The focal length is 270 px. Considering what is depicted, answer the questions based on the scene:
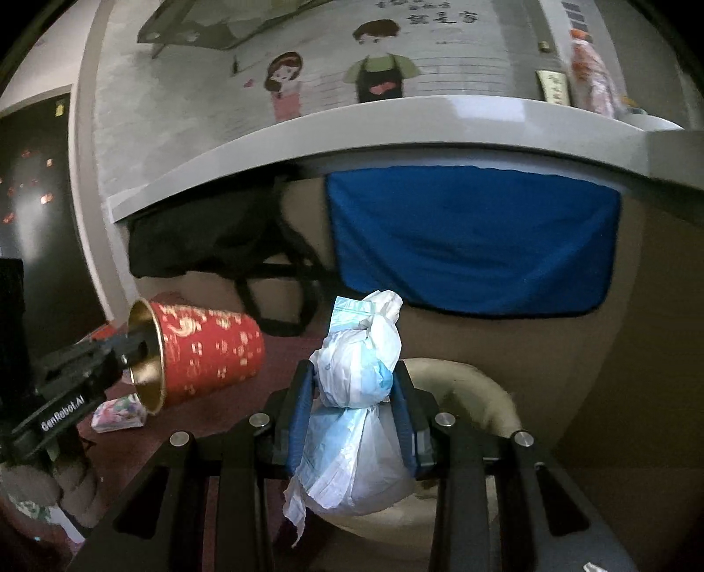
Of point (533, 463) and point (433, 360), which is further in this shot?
point (433, 360)

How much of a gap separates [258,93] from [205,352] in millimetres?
1181

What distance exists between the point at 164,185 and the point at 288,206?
1.107 ft

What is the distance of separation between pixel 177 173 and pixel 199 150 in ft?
2.62

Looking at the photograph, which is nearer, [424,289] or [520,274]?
[520,274]

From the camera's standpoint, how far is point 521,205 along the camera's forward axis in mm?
227

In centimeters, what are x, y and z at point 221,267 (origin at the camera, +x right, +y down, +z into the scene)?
(-23.8, -5.6, 46.1)

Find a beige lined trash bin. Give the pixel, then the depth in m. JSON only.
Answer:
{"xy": [475, 387], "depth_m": 0.304}

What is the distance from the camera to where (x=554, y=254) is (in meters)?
0.23

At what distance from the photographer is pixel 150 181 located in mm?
795

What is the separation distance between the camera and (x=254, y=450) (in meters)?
0.06

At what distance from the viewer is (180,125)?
83.6 cm

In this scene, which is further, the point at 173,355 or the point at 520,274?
the point at 520,274

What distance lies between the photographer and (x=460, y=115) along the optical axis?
0.662ft

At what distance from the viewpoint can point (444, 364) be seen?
1.125ft

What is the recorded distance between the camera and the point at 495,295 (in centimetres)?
28.1

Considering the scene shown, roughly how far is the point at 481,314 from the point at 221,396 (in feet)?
1.19

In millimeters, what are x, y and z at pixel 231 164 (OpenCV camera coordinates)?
(-179, -202, 344)
